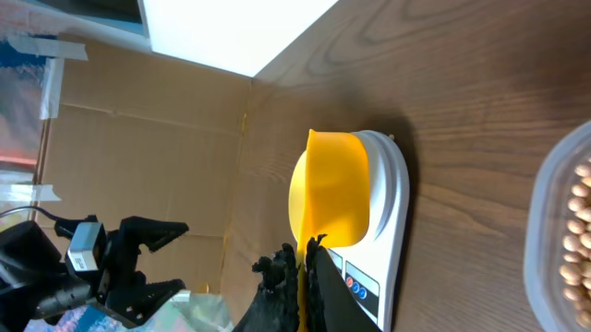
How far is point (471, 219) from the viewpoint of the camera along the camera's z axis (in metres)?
0.25

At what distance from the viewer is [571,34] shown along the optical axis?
0.674 ft

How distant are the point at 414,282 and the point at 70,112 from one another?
3.498 feet

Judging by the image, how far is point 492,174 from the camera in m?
0.24

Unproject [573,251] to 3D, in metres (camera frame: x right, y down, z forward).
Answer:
(0.131, 0.041, 0.138)

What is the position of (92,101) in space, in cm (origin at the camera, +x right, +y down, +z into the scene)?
(-63.6, -19.8, 94.5)

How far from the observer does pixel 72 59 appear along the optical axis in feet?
3.04

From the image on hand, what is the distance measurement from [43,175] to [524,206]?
115.6 centimetres

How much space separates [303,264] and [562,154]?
139 mm

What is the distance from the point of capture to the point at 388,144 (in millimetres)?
328

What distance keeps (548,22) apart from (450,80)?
0.08 m

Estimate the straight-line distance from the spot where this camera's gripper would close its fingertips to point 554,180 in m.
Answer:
0.14

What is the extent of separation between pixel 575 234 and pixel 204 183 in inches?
40.56

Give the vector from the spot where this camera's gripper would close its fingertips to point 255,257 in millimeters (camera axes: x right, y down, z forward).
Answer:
(-96, 206, 674)

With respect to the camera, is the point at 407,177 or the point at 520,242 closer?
the point at 520,242

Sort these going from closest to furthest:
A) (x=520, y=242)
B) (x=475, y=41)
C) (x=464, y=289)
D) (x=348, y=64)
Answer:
(x=520, y=242)
(x=464, y=289)
(x=475, y=41)
(x=348, y=64)

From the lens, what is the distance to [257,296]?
2.73 inches

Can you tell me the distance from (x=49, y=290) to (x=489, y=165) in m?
0.50

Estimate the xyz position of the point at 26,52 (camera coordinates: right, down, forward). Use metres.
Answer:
(-0.797, -0.336, 0.889)

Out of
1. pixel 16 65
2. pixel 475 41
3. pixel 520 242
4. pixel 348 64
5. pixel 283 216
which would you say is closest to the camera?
pixel 520 242

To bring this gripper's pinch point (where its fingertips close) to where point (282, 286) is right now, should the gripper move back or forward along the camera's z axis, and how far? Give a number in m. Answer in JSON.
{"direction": "back", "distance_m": 0.022}

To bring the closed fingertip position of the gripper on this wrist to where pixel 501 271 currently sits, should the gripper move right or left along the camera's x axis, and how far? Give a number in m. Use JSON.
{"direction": "right", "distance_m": 0.158}

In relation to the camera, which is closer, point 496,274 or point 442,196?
point 496,274

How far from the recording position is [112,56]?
0.96 m

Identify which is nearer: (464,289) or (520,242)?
(520,242)

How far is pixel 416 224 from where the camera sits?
30.4 cm

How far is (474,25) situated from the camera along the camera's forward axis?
27.6 cm
